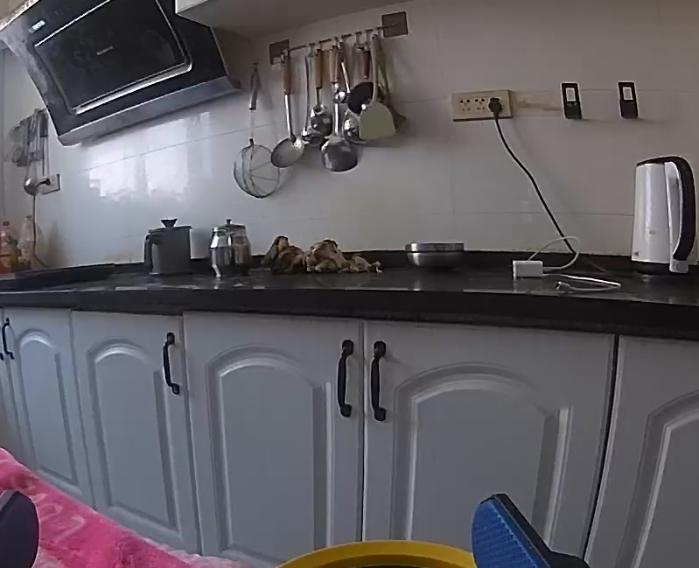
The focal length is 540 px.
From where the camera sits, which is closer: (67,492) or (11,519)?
(11,519)

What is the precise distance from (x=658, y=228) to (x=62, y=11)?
1857mm

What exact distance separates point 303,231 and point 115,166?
34.44 inches

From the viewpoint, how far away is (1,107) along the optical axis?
7.366 ft

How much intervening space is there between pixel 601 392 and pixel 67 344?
3.942 feet

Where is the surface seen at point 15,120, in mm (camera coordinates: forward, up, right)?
(2203, 873, -1600)

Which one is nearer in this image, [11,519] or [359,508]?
[11,519]

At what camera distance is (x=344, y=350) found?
2.851 feet

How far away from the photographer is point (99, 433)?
120.4 centimetres

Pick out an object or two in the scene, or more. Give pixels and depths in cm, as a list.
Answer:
- white cabinets (436, 442): 81.4 cm

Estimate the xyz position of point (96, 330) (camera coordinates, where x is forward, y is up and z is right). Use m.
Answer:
(1.164, -0.101, -0.593)

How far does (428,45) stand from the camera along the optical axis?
52.42 inches

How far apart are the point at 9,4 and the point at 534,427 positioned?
313.4 cm

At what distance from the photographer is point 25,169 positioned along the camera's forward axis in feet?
7.11

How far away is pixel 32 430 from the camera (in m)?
1.37

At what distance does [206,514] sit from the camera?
105.7cm

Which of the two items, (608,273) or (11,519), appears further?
(608,273)

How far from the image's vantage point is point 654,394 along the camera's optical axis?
0.66 meters
